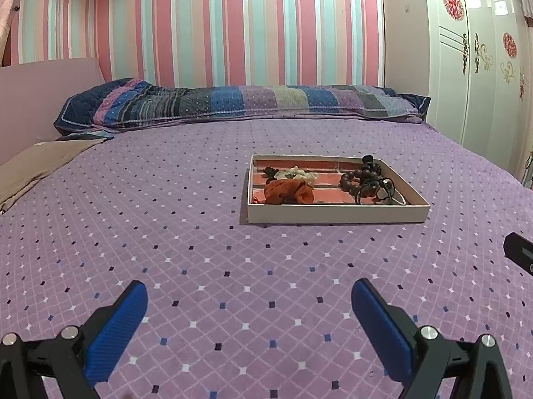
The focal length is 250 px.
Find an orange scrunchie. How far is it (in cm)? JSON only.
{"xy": [295, 191], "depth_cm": 37.2}
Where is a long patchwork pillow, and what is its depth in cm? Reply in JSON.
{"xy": [120, 105], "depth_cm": 119.5}
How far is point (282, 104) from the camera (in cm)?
115.9
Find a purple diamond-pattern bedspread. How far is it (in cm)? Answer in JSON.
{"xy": [250, 362], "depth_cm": 19.5}
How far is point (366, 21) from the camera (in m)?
1.381
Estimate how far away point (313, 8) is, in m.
1.364
